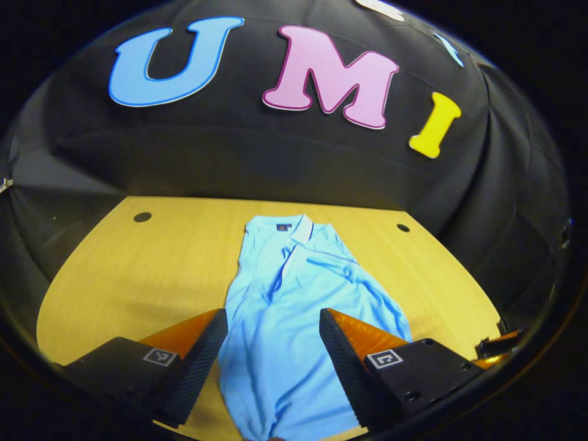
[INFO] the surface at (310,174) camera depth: 56.1 centimeters
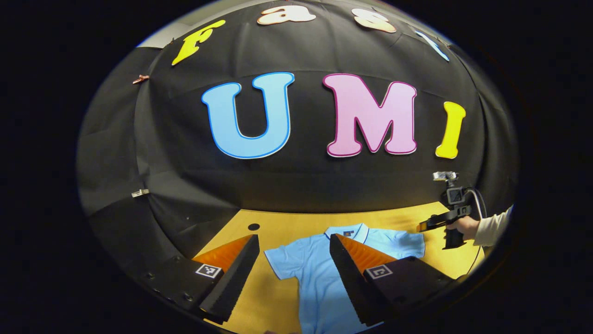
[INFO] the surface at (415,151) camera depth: 43.3 centimeters
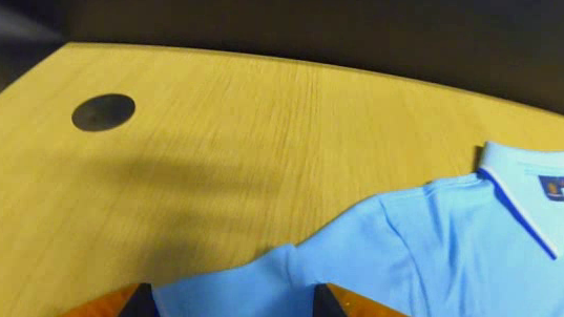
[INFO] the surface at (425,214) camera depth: 19.7 centimeters
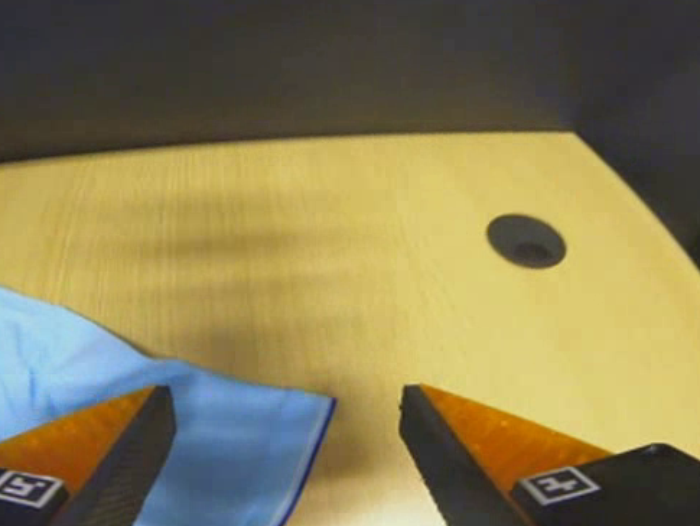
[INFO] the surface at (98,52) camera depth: 20.1 centimeters
